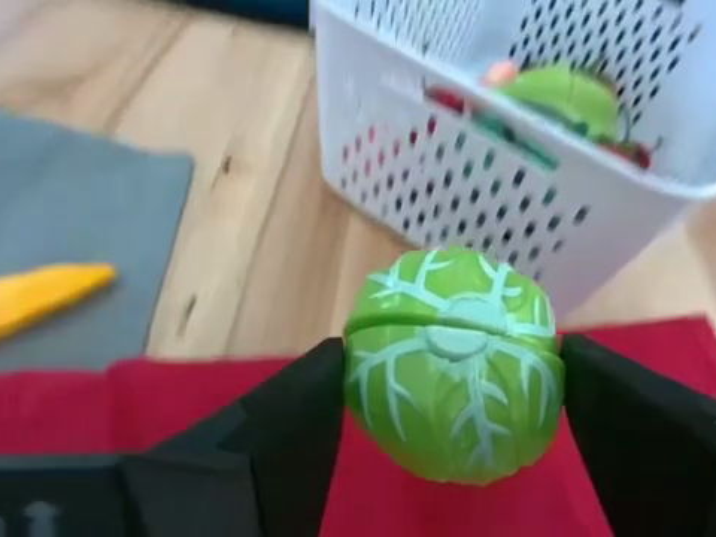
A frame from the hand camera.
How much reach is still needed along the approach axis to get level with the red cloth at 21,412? Close to 1.4cm.
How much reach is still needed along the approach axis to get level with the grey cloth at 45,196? Close to 8.4cm.
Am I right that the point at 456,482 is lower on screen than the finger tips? Yes.
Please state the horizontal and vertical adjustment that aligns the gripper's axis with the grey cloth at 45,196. It's 14.8cm to the left and 2.1cm up.
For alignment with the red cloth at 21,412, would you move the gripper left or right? left
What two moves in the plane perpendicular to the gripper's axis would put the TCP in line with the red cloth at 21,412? You'd move 11.6cm to the left and 2.6cm down.
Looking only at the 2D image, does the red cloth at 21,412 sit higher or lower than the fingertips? In the 2D image, the red cloth at 21,412 appears lower than the fingertips.
